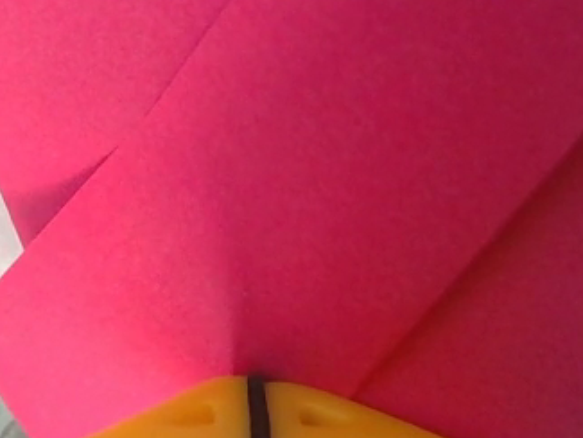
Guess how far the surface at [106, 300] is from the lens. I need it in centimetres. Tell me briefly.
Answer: Measured from the camera, the surface at [106, 300] is 9.1 cm away.
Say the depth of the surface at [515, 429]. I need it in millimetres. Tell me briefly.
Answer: The distance between the lens and the surface at [515, 429] is 70 mm.
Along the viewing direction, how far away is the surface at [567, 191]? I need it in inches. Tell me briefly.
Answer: From the viewpoint of this photo, the surface at [567, 191] is 2.0 in away.
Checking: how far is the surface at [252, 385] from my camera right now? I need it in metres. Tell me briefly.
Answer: The camera sees the surface at [252, 385] at a depth of 0.088 m.
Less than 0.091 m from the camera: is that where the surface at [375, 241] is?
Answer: Yes.
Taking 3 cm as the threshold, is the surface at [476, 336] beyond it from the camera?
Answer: Yes.
